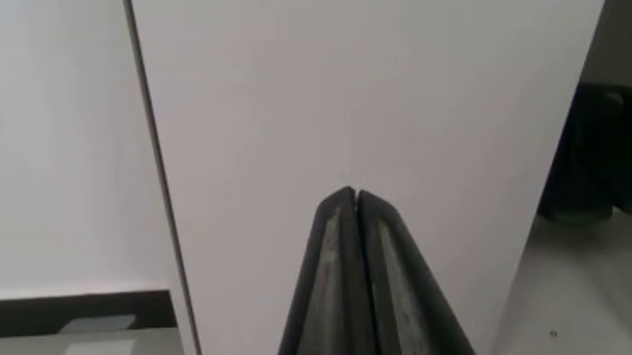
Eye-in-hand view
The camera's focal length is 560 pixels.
The black slippers at (615, 157) appears at a camera distance of 45 cm.
Between the spot at pixel (438, 48) and the spot at pixel (142, 345), the one more in the foreground is the spot at pixel (438, 48).
Comparing the spot at pixel (40, 321) and the spot at pixel (530, 28), the smaller distance from the camera belongs to the spot at pixel (530, 28).
The spot at pixel (266, 130) has a depth from the camera of 32 cm.
